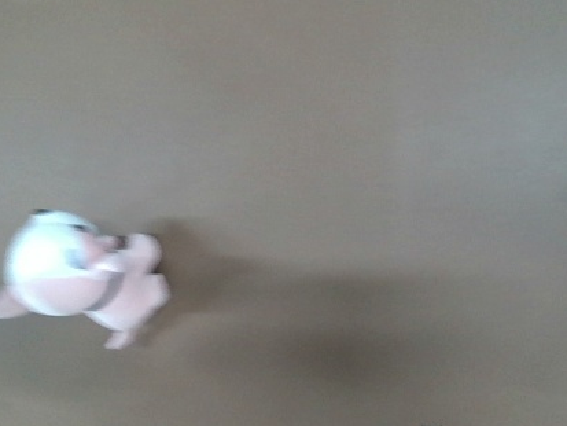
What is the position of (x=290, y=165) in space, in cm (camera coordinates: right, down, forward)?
(0.8, -5.5, 62.7)

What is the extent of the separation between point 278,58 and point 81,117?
0.282m

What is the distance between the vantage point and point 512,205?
0.549 meters

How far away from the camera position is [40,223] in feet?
1.874

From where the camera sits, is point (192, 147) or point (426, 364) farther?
point (192, 147)

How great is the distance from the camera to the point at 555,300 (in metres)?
0.538

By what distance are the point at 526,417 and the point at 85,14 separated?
2.374ft

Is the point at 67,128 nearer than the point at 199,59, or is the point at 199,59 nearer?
the point at 199,59

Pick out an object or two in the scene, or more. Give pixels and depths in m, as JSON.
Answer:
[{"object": "pale pink-and-white puppy plush", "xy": [80, 276], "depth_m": 0.548}]

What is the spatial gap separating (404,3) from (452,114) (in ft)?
0.430

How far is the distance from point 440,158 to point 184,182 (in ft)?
1.018

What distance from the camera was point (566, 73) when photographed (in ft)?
1.735

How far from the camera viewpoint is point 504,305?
0.554 meters

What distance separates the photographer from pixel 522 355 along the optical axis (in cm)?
55.0

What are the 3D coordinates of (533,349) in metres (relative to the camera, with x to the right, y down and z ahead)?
(0.266, 0.145, 0.546)

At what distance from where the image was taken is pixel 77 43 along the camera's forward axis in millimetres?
718

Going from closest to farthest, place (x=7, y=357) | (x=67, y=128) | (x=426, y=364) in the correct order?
(x=426, y=364) < (x=67, y=128) < (x=7, y=357)

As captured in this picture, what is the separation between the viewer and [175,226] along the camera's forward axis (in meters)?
0.680
